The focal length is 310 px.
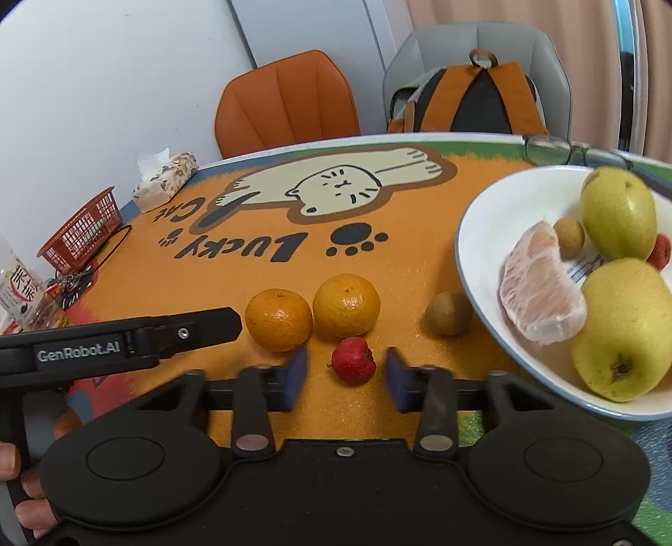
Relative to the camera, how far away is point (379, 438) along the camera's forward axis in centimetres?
14.6

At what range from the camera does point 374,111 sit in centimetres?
95.8

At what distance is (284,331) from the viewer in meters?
0.181

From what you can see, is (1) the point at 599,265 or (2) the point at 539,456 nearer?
(2) the point at 539,456

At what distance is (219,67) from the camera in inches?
33.81

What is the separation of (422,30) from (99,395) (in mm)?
953

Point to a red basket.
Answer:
(82, 230)

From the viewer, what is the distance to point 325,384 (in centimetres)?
17.8

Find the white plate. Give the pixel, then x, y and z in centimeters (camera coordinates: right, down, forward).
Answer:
[469,235], at (7.6, -2.5, 17.9)

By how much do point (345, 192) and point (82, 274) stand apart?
50.5cm

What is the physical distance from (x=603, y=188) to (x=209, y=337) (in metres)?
0.249

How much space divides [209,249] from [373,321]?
234 mm

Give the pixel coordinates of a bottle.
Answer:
(17, 290)

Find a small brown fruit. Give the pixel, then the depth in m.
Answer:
(448, 312), 0.165 m

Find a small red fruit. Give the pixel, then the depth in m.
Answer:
(353, 360), 0.162 m

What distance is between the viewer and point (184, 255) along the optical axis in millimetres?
342

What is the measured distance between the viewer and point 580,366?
10.3cm

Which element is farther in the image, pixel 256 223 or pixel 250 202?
pixel 250 202

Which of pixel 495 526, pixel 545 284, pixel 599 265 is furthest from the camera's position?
pixel 599 265

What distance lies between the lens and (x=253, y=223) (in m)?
0.342

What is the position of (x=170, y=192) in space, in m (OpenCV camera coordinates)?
(-0.332, -0.160, 0.514)

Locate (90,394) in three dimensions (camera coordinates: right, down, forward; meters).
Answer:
(-0.256, 0.118, 0.219)
